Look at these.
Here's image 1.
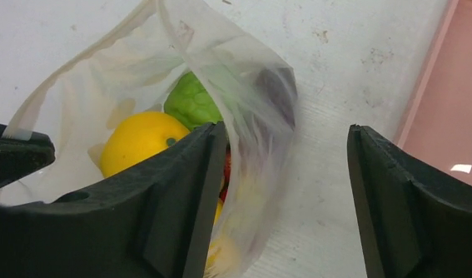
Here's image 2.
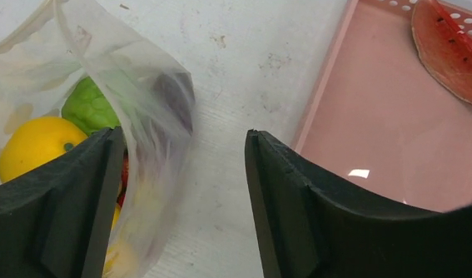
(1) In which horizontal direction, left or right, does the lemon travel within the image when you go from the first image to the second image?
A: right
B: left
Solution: B
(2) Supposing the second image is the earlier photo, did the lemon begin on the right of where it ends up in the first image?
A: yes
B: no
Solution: B
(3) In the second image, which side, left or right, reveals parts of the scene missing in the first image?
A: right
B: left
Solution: A
